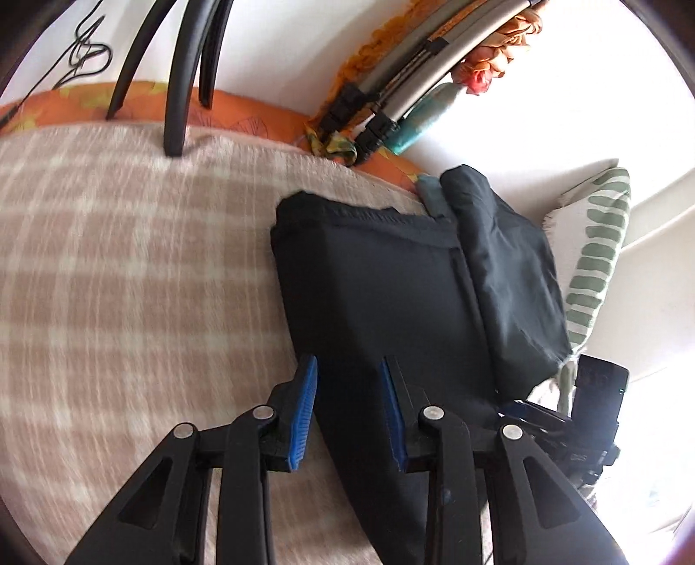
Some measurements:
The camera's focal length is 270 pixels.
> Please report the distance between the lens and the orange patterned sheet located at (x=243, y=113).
20.4 centimetres
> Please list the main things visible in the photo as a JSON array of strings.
["beige checked cloth", "dark fabric item", "orange patterned cloth", "black gripper with blue pads", "green and white striped cushion", "silver tubes with black fittings", "artificial-looking flowers", "black cable", "black mechanical device"]
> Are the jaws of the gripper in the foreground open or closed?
The jaws of the gripper are open.
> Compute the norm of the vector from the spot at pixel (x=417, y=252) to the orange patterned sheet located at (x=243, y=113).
21.2 centimetres
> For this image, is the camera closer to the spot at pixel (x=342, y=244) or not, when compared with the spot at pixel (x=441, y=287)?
yes
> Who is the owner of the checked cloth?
The owner of the checked cloth cannot be determined from the photo.
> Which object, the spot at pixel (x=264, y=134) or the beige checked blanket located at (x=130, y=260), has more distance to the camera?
the spot at pixel (x=264, y=134)
